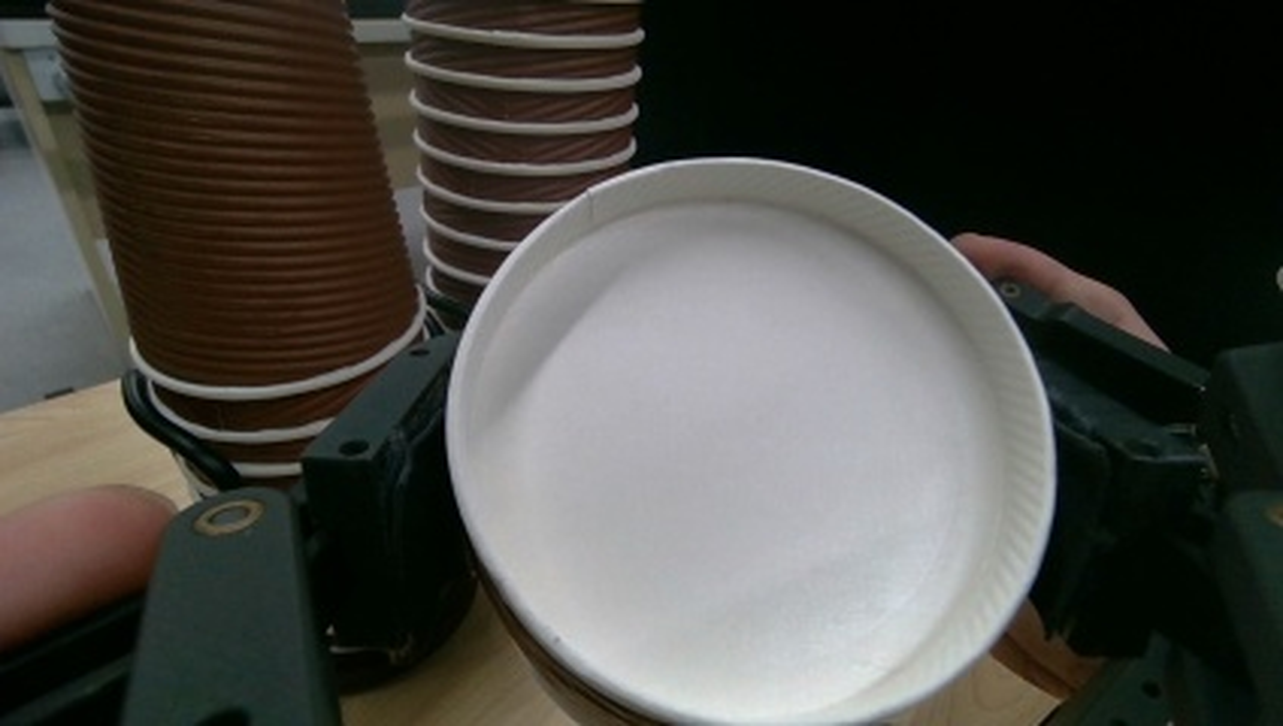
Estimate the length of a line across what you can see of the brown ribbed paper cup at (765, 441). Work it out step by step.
Actual size ≈ 7.5 cm
Endpoints: (449, 441), (1051, 441)
Size in pixels = 1051 - 449 = 602 px
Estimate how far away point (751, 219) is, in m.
0.112
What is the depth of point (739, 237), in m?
0.111
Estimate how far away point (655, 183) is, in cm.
10.3
